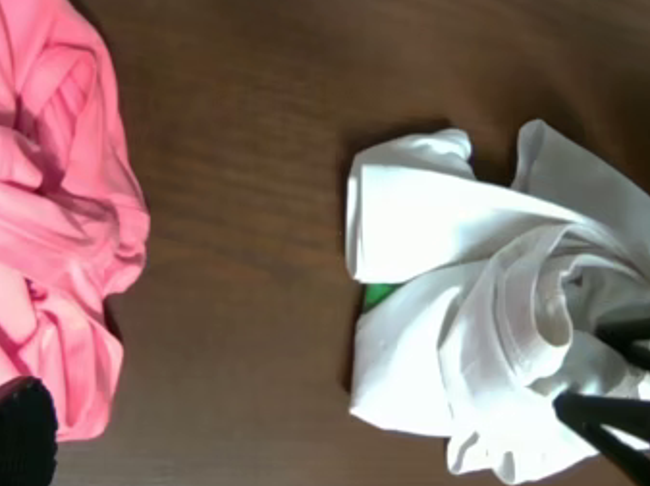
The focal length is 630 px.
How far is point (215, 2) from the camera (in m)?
0.38
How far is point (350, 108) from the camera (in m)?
0.39
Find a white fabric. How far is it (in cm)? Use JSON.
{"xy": [525, 267], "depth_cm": 32.1}
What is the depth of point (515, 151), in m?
0.43
